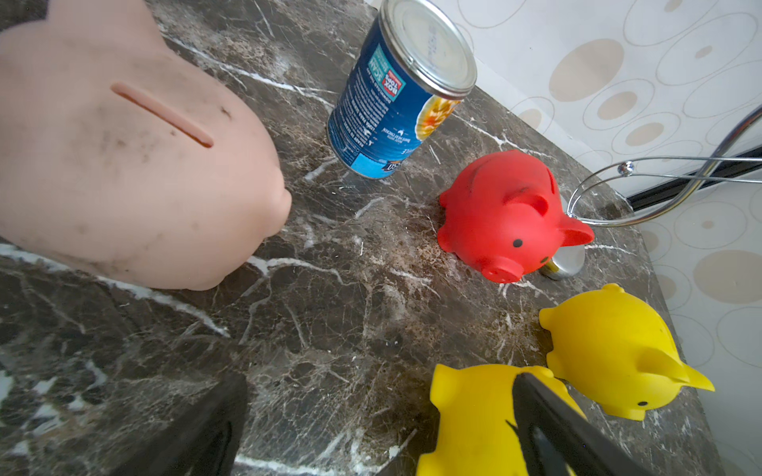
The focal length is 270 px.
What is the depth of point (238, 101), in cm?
12.3
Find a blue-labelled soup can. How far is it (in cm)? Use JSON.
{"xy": [414, 71], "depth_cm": 17.2}
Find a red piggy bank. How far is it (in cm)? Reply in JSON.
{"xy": [509, 225], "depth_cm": 21.6}
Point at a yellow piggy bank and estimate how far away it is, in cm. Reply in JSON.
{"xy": [615, 356], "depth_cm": 25.2}
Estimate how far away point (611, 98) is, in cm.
50.1
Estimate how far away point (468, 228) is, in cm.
23.7
